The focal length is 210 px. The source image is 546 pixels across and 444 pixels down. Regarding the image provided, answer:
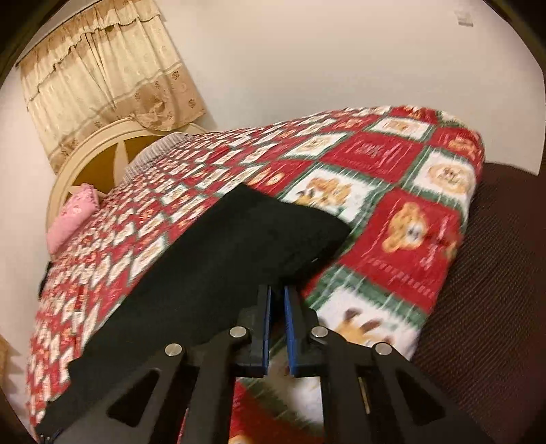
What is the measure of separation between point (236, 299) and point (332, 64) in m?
1.232

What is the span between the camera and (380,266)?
112mm

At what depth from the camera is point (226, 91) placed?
153.4cm

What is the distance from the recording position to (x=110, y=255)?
0.409m

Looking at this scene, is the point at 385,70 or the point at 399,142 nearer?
the point at 399,142

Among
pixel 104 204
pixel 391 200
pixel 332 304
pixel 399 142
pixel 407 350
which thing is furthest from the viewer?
pixel 104 204

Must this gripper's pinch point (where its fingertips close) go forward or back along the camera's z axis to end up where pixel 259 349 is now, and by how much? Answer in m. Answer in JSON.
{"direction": "back", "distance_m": 0.060}

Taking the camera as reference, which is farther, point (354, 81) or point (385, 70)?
point (354, 81)

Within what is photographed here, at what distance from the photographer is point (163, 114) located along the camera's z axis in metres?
1.353

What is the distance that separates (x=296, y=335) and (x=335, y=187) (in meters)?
0.134

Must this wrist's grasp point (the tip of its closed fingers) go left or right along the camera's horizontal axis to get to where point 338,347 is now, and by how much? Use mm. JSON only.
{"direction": "right", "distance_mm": 21}

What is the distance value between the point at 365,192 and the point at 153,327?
0.646 feet

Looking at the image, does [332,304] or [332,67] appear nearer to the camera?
[332,304]

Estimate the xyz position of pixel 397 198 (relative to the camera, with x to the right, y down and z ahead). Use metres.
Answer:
(0.093, -0.027, 0.138)

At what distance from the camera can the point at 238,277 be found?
0.132 m

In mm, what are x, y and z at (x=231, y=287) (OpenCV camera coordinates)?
(-28, 33, 129)

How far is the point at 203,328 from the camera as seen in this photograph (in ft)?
0.383

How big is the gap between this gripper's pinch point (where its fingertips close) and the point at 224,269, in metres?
0.040

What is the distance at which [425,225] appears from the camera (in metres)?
0.114

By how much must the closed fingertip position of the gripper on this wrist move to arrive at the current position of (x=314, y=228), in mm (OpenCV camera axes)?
(25, -41, 9)

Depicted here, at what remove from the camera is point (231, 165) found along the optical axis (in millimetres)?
473

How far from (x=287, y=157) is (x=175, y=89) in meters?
1.767

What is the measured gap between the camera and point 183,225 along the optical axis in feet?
0.910

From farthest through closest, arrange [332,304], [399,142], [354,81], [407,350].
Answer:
1. [354,81]
2. [399,142]
3. [332,304]
4. [407,350]

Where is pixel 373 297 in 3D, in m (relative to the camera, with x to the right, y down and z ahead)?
(0.054, 0.034, 0.102)

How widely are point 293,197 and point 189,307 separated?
0.125 m

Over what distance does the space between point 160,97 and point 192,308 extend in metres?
1.897
